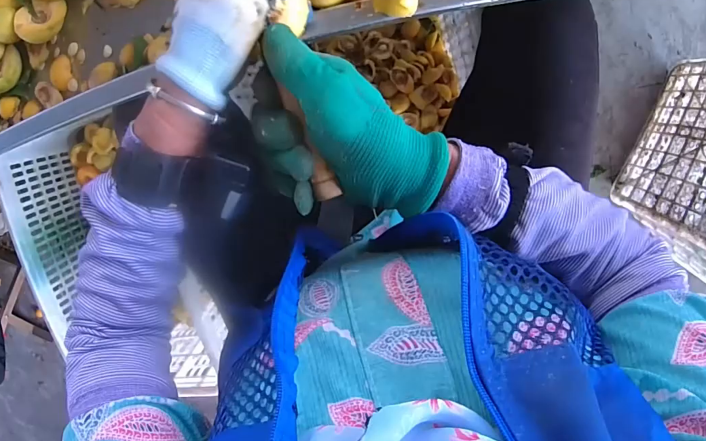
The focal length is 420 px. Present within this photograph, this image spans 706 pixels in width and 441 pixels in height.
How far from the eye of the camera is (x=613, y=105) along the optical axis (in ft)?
2.272

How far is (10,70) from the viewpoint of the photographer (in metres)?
0.335

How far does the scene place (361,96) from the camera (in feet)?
0.730

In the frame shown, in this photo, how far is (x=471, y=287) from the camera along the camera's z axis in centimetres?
19.3

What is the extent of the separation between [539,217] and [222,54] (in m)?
0.220

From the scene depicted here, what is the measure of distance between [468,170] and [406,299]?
84 mm

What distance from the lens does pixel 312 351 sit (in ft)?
0.743

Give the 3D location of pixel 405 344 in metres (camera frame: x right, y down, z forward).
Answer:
(0.030, 0.069, 0.223)

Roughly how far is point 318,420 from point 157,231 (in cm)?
15.7

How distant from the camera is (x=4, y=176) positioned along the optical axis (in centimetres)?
54.8

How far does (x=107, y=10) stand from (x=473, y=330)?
43.8 cm

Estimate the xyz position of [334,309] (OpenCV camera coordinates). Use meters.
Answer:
(-0.011, 0.053, 0.245)

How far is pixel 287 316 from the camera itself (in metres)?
0.213

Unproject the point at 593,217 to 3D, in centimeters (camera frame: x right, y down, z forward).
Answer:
(16.8, 0.2, 25.7)

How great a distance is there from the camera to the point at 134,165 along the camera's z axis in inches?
9.16

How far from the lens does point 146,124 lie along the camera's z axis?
231mm
